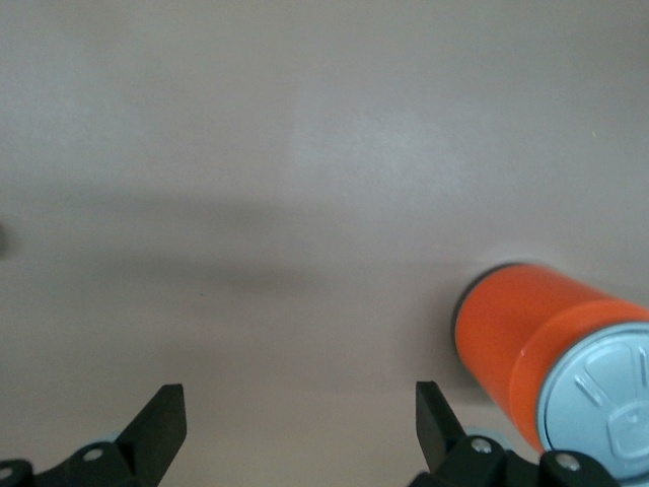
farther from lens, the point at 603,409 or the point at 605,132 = The point at 605,132.
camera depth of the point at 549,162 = 51.2 cm.
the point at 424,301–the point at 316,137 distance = 26.5 cm.
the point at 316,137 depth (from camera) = 50.2 cm.
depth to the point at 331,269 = 53.2 cm.
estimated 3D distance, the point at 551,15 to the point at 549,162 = 17.9 cm.
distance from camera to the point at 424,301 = 54.2 cm.
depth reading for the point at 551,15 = 48.1 cm.
